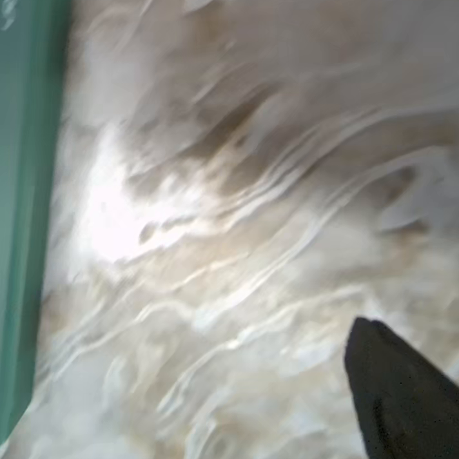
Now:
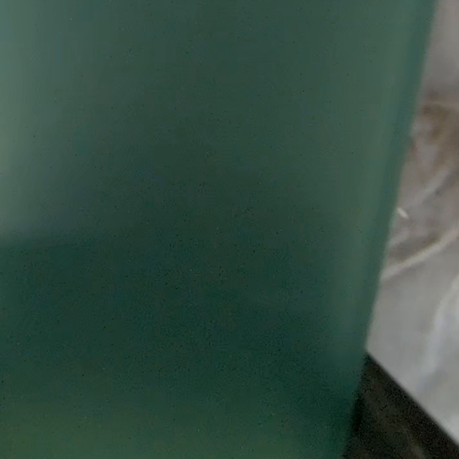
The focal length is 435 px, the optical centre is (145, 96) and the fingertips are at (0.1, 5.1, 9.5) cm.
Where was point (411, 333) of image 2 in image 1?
[93, 386]
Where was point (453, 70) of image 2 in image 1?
[100, 254]
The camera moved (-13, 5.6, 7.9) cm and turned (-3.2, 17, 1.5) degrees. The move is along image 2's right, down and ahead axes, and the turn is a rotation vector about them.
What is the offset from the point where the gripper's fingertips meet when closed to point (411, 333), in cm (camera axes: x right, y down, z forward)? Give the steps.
Match in image 1: (93, 386)
Lens distortion: small
Corrected for the turn = (93, 386) rotated by (3.2, -17, -1.5) degrees = (-34, 376)
Disparity in x = -34 - 411 = -445 px
Pixels from centre = -34 - 145 = -179 px
Depth = (focal length * move right - pixels from centre * move ahead) / disparity = (435 * (-13) - (-179) * 7.9) / (-445) = (-5655 - (-1414.1)) / (-445) = -4240.9 / (-445) = 9.5 cm
Right of the camera: about 5.9 cm
Down from the camera: about 4.9 cm
Offset = (right, down, depth) - fingertips = (5.9, 4.9, 9.5) - (0.1, 5.1, 9.5) = (5.8, -0.2, 0.0) cm
Would closing now pinch that exact spot? no
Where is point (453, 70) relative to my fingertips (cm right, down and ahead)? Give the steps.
Match in image 1: (100, 254)
Lens distortion: small
Corrected for the turn = (100, 254) rotated by (3.2, -17, -1.5) degrees = (-32, 241)
Disparity in x = -32 - 453 = -485 px
Pixels from centre = -32 - 145 = -177 px
Depth = (focal length * move right - pixels from centre * move ahead) / disparity = (435 * (-13) - (-177) * 7.9) / (-485) = (-5655 - (-1398.3)) / (-485) = -4256.7 / (-485) = 8.8 cm
Right of the camera = (x - centre x) * depth / focal length = (453 - 145) * 8.8 / 435 = 6.2 cm
Down from the camera = (y - centre y) * depth / focal length = (70 - 96) * 8.8 / 435 = -0.5 cm
Offset = (right, down, depth) - fingertips = (6.2, -0.5, 8.8) - (0.1, 5.1, 9.5) = (6.1, -5.6, -0.7) cm
Would closing now pinch that exact spot? no
